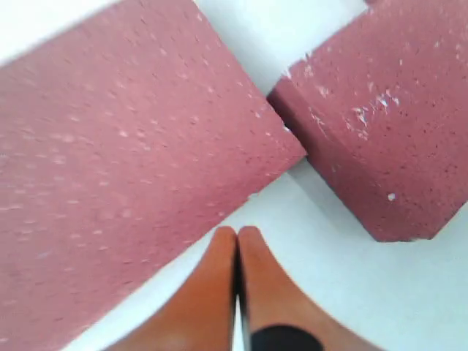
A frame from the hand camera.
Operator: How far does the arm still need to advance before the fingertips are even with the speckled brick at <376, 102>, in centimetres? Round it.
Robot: 10
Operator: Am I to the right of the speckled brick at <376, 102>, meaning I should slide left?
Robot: No.
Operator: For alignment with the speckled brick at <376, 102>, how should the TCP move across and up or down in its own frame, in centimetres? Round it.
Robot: 8 right; 3 up
